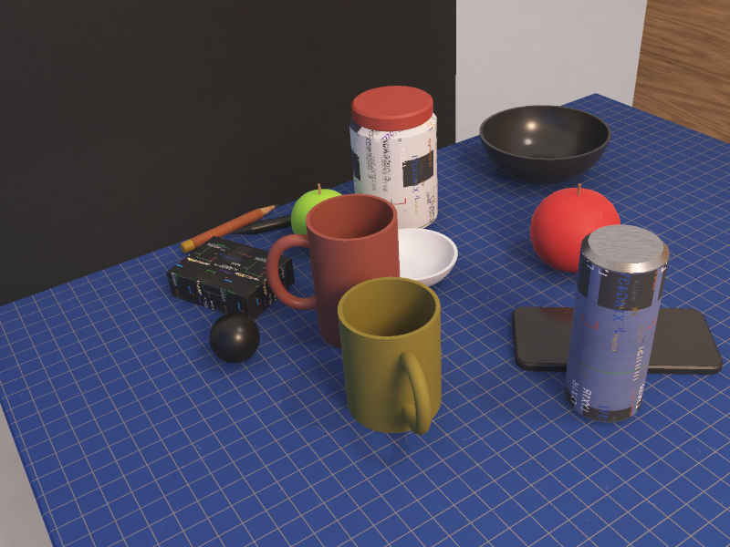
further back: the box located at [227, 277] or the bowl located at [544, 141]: The bowl.
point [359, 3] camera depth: 1119 millimeters.
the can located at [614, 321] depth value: 488 millimeters.
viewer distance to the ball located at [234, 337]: 594 millimeters.
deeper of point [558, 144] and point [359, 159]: Point [558, 144].
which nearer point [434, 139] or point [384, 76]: Point [434, 139].
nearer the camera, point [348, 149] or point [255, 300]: Point [255, 300].
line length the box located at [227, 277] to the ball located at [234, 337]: 90 millimeters.
